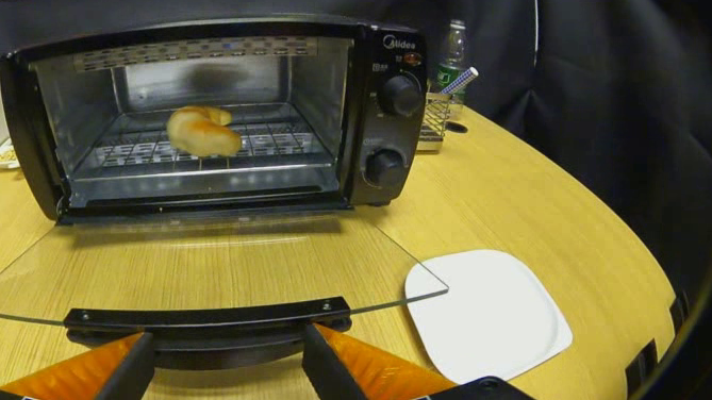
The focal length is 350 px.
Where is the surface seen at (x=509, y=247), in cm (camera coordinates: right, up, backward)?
(15.1, -4.9, -29.9)

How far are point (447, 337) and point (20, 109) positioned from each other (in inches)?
13.53

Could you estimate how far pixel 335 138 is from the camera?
0.892 ft

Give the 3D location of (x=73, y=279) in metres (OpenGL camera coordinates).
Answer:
(-0.197, -0.071, -0.177)

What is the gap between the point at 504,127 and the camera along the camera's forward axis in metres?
0.91

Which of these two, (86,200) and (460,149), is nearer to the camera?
(86,200)

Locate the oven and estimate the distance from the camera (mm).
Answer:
(217, 112), 271 mm

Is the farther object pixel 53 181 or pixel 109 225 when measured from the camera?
pixel 109 225

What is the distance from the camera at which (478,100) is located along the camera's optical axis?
0.83 m

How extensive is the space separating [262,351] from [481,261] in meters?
0.20

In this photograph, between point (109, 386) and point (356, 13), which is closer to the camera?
point (109, 386)

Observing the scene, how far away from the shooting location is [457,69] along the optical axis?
20.56 inches

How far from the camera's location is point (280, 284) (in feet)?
0.73

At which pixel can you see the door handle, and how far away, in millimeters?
[207, 318], 131 millimeters

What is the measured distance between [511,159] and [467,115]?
7.72 inches

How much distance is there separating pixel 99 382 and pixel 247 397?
0.312 feet

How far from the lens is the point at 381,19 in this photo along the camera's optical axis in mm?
640

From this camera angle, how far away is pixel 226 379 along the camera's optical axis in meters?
0.15

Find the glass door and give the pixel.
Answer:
(207, 267)

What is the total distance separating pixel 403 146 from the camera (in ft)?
0.89
